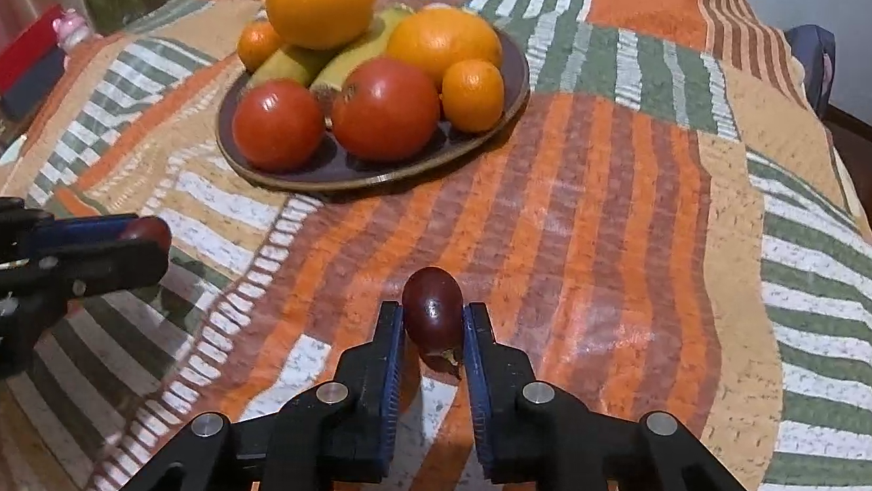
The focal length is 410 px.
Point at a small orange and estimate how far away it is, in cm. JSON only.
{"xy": [474, 90], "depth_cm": 17.3}
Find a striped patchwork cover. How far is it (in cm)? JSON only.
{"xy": [663, 231], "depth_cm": 15.9}
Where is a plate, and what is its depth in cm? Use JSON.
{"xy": [333, 170], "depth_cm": 19.8}
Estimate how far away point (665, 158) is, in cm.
17.9
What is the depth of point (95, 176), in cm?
22.0
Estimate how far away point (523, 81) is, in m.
0.210
